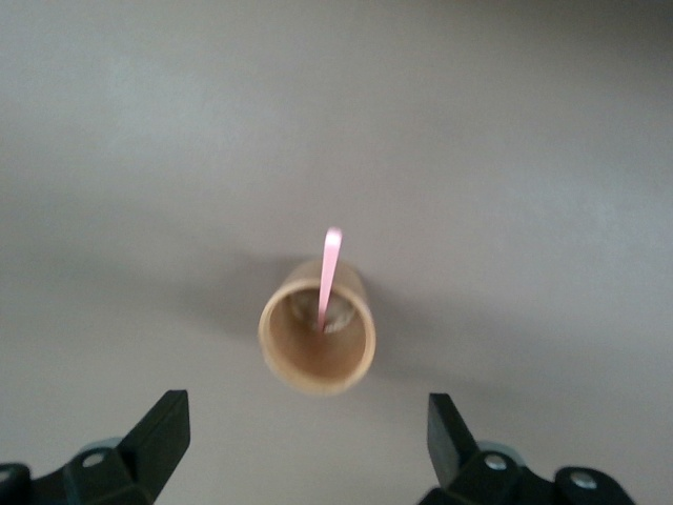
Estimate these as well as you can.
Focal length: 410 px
The Euclidean distance from the tan wooden cup at pixel (317, 337) to the point at (516, 358) measures 20.9 centimetres.
The Euclidean distance from the chopstick at pixel (327, 276) to the point at (119, 114) measures 29.1 centimetres.
The Euclidean distance from the point at (519, 276) to the point at (23, 440) measures 54.9 centimetres.
The Euclidean distance from the point at (482, 233) to the point at (43, 395) measures 48.4 centimetres.
